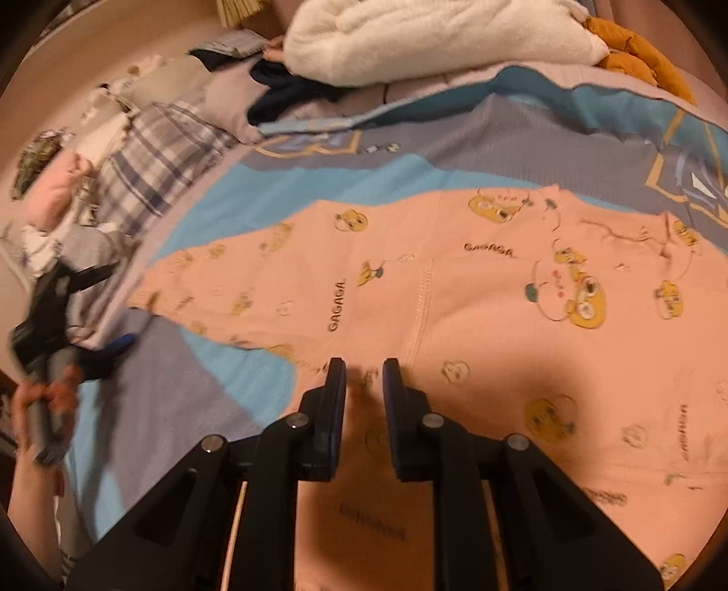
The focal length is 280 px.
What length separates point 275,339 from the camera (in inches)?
7.09

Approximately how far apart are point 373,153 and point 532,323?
262 mm

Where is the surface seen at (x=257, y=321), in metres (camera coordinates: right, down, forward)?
(-0.081, 0.014, 0.196)

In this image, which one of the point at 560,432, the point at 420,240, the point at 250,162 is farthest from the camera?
the point at 250,162

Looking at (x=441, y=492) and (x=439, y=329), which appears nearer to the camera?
(x=441, y=492)

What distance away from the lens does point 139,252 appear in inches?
17.14

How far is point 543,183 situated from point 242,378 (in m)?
0.279

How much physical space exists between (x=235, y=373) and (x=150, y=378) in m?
0.122

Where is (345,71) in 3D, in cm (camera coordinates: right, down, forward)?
(-2.8, -30.1, 27.3)

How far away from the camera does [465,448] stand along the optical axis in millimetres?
64

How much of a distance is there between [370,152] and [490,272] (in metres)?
0.227

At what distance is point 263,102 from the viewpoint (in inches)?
15.74

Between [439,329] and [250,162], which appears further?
[250,162]

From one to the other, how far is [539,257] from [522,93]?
211 mm

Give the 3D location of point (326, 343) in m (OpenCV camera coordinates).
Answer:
(-0.025, 0.024, 0.165)

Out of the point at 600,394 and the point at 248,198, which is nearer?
the point at 600,394

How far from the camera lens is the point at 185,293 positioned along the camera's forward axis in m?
0.257

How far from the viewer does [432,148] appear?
0.257 metres

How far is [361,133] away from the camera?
34.2 cm

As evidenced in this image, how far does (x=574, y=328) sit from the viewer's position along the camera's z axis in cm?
11.5

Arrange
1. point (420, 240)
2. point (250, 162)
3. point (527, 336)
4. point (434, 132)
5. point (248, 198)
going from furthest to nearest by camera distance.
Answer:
point (250, 162) > point (248, 198) > point (434, 132) > point (420, 240) > point (527, 336)

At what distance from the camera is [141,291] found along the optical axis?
1.005 feet

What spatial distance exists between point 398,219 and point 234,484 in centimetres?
19.1
